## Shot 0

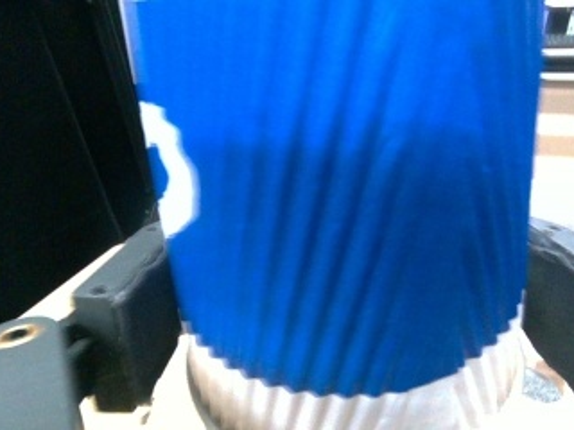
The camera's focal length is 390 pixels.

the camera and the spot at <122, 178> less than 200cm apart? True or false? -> true
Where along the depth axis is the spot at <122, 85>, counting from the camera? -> Its depth is about 127cm.
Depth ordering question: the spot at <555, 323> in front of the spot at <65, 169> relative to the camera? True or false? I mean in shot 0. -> true
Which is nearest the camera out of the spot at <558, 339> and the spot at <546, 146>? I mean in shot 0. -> Going with the spot at <558, 339>.
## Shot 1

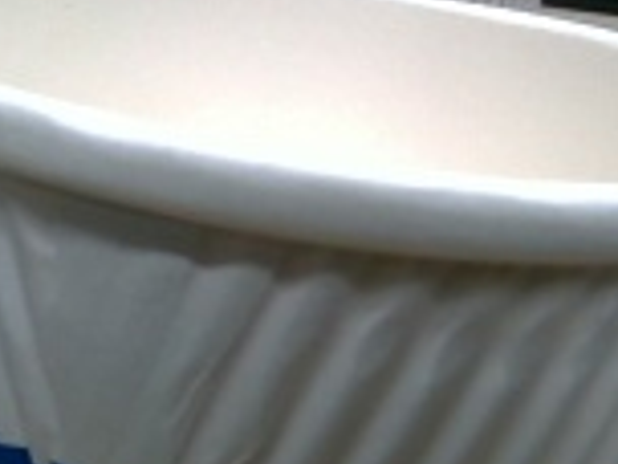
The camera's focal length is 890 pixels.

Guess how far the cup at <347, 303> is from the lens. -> I'd say 4cm.
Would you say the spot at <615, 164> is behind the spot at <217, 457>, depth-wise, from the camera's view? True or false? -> true
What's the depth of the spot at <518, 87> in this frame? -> 10cm.
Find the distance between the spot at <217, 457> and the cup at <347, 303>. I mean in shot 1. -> approx 1cm
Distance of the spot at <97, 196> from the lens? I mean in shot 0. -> 131cm.
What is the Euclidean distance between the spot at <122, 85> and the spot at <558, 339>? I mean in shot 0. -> That's roughly 139cm.
